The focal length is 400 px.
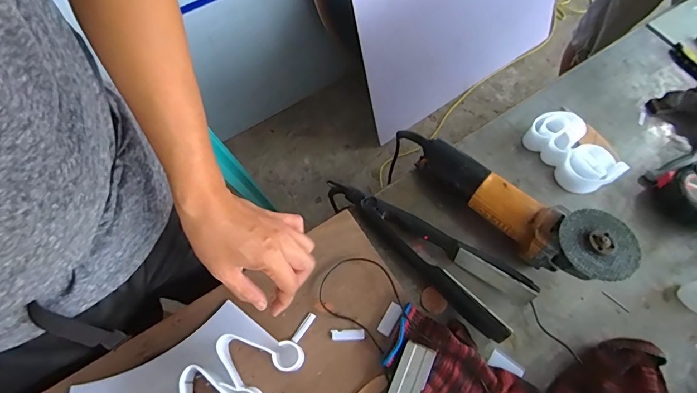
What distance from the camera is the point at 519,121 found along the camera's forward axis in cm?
64.2

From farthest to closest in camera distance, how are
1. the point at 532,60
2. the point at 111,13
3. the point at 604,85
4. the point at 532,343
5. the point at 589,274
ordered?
the point at 532,60 > the point at 604,85 > the point at 532,343 > the point at 589,274 > the point at 111,13

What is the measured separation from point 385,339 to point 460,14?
1.265 m

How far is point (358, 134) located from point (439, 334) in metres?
1.069

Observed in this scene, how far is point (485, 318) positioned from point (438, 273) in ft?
0.237

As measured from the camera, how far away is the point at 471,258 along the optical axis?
1.641 ft

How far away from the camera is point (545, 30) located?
1.662 meters

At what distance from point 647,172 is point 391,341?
46.5 cm

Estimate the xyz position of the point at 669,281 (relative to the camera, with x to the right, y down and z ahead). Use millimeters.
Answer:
(431, 113, 541)

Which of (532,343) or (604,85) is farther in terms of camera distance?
(604,85)

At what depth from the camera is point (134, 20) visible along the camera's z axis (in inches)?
12.41

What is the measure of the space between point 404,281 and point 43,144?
16.43 inches

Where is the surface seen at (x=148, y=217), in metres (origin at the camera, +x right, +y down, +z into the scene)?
(-0.218, 0.023, 0.439)

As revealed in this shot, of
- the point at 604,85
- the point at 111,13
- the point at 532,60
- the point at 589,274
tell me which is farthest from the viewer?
the point at 532,60

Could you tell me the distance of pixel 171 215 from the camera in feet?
1.546

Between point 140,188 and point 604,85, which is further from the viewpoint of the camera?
point 604,85

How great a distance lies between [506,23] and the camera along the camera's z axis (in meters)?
1.526

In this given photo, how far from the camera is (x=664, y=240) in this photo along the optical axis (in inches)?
22.34

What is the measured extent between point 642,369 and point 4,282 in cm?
63.0

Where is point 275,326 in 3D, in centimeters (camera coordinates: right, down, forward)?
(-8.8, 15.7, 48.6)

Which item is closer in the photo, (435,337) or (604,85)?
(435,337)

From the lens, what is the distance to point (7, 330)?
14.43 inches

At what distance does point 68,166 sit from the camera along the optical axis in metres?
0.295
